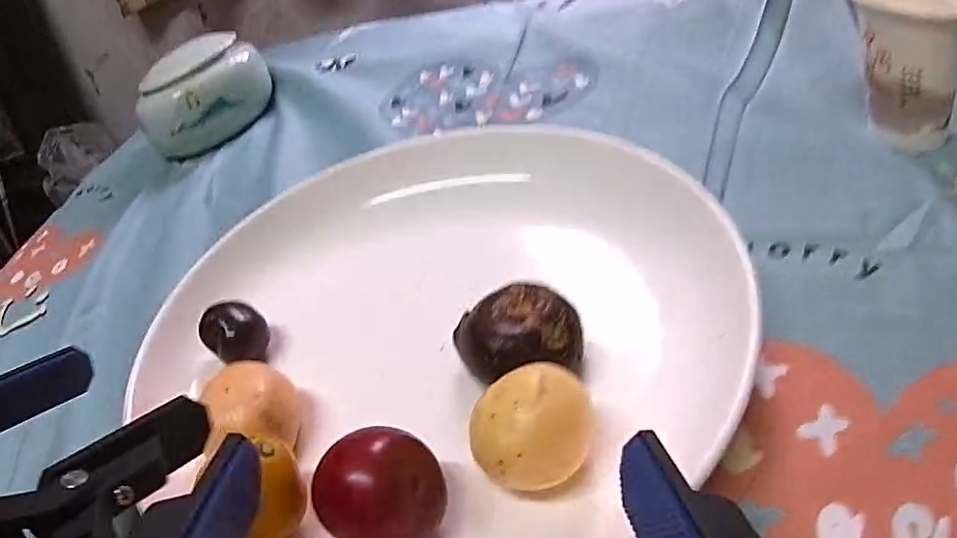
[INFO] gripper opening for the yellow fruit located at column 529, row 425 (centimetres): 3.6
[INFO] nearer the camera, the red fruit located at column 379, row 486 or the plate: red fruit
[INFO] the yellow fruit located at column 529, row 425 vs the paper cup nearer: yellow fruit
